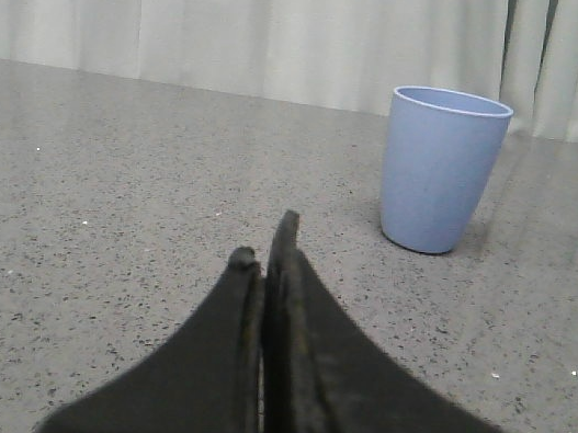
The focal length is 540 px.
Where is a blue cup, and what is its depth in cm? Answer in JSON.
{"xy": [444, 133], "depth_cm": 33.6}
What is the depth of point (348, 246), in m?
0.374
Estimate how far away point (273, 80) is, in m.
0.776
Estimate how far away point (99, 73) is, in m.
0.783
